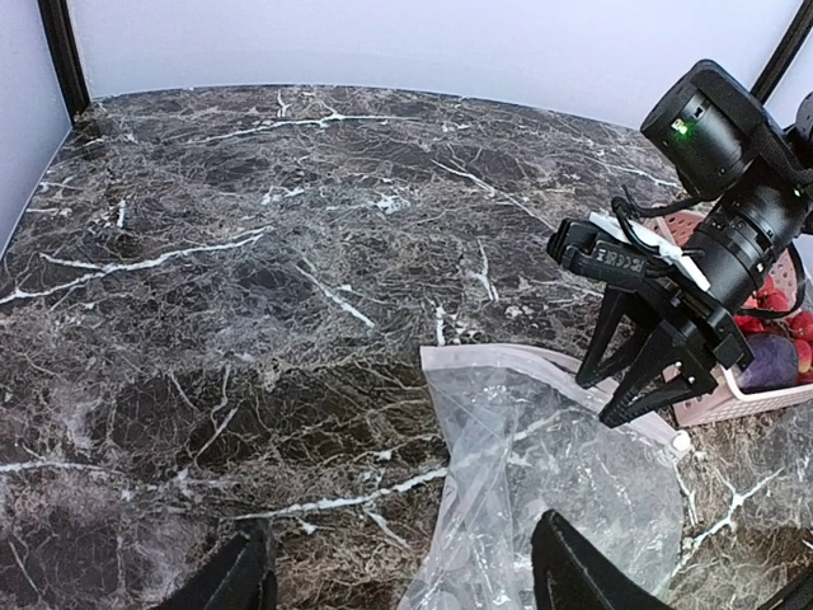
* **fingertip plane to the fruit at (766, 375):** 19 centimeters
* **the fruit at (766, 375) horizontal side vs hand:** right
